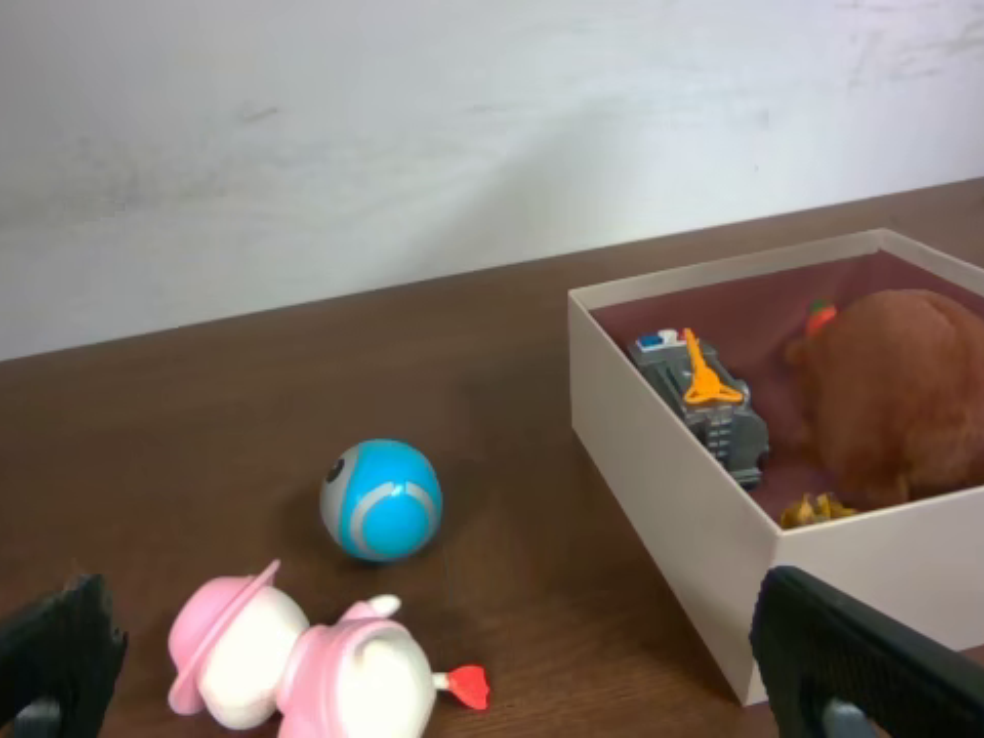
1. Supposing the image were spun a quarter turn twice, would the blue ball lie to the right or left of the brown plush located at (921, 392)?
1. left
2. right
2. right
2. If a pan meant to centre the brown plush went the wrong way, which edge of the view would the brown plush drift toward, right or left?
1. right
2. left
1. right
